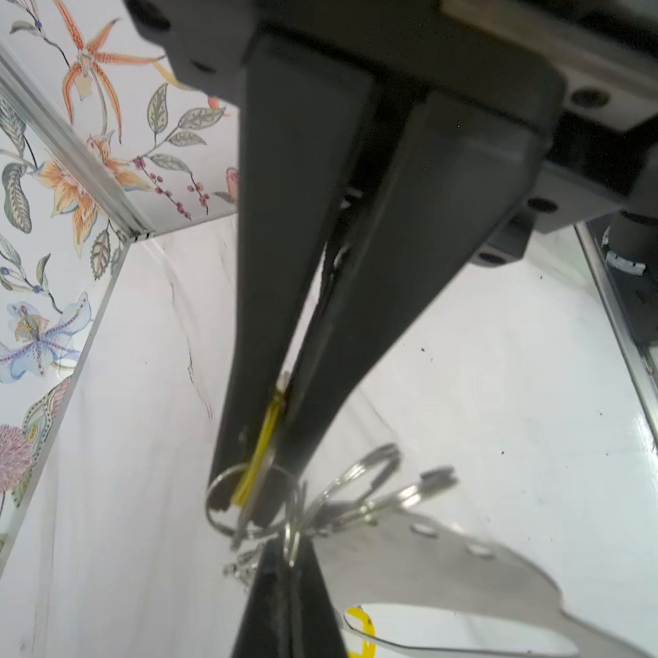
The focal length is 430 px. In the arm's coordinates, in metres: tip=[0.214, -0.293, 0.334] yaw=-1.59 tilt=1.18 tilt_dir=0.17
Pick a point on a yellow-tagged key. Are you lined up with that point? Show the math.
Yellow-tagged key: pixel (260, 446)
Where the gripper would land if lowered vertically: (284, 570)
Error right in the image: about 0.009 m, ignoring height (the point only appears left of the landing spot because of the viewpoint)
Error up in the image: about 0.013 m
Image right, in the arm's axes = (cos(yaw), sin(yaw)) = (cos(-1.59), sin(-1.59)) = (-0.019, -1.000)
Image up, in the arm's axes = (-sin(yaw), cos(yaw)) = (1.000, -0.019)
Move = error right * image right + error up * image up = 0.009 * (-0.019, -1.000) + 0.013 * (1.000, -0.019) = (0.013, -0.009) m
Goal = tip + move = (0.214, -0.293) + (0.013, -0.009) = (0.227, -0.302) m
Distance to move = sqrt(0.013^2 + (-0.009)^2) = 0.016 m
Lined up (within 0.02 m)? 0.016 < 0.02, so yes
